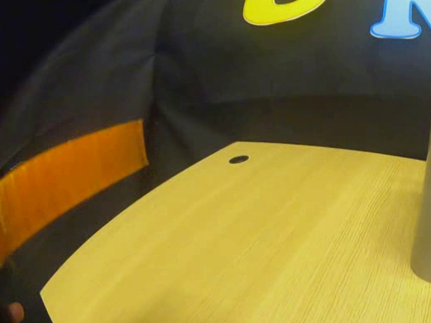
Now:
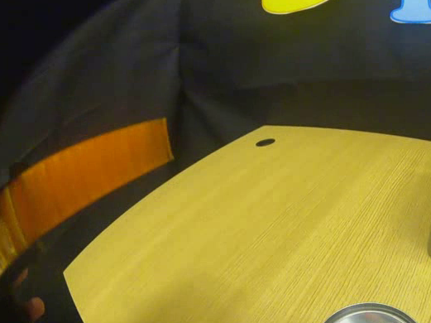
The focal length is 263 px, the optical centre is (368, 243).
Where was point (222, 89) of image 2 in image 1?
[196, 103]
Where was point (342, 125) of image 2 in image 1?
[316, 142]
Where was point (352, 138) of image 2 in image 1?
[327, 155]
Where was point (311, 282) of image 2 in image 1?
[299, 301]
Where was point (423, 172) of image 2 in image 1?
[400, 189]
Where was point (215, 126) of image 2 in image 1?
[187, 141]
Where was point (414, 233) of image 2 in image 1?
[396, 250]
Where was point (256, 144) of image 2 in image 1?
[229, 161]
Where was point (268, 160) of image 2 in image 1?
[243, 177]
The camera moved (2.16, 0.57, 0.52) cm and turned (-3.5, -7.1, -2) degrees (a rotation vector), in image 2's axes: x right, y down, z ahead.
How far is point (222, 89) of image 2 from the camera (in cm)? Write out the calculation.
Same point in image 1: (196, 103)
Lens distortion: too large to triangulate
Estimated depth ≈ 60.2 cm
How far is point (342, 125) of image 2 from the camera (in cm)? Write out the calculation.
Same point in image 1: (316, 142)
Lens distortion: too large to triangulate
Estimated depth ≈ 63.8 cm
